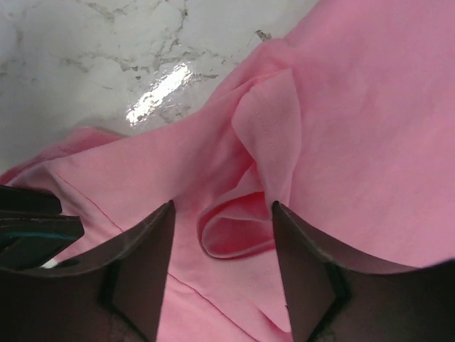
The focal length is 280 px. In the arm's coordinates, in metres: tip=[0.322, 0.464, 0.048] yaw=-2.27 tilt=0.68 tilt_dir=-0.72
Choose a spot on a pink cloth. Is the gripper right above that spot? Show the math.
Pink cloth: pixel (332, 124)
Where the gripper would land: (222, 208)
Error right in the picture: about 0.066 m
Error up in the picture: about 0.045 m
Picture right, in the arm's axes = (cos(yaw), sin(yaw)) = (cos(-2.27), sin(-2.27)) = (-0.644, -0.765)
Picture up, in the arm's axes = (-sin(yaw), cos(yaw)) = (0.765, -0.644)
Move = error right * picture right + error up * picture up = 0.066 * (-0.644, -0.765) + 0.045 * (0.765, -0.644) = (-0.008, -0.079) m
New position = tip + move = (0.322, 0.464) + (-0.008, -0.079) = (0.314, 0.385) m
Distance to move = sqrt((-0.008)^2 + (-0.079)^2) = 0.079 m
Lined up (within 0.02 m)? 0.079 >= 0.02, so no
